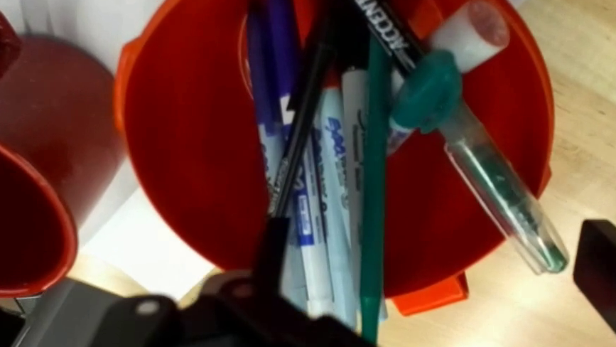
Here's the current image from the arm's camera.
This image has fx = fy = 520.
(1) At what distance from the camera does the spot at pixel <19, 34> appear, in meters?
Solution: around 0.246 m
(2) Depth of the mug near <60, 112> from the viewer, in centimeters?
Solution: around 21.7 cm
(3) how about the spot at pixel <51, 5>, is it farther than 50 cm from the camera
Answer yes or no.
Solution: no
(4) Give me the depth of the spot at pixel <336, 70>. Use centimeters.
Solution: around 19.1 cm
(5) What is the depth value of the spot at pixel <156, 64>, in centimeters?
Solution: around 17.9 cm
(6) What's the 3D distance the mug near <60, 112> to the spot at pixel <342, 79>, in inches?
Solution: around 4.5 in
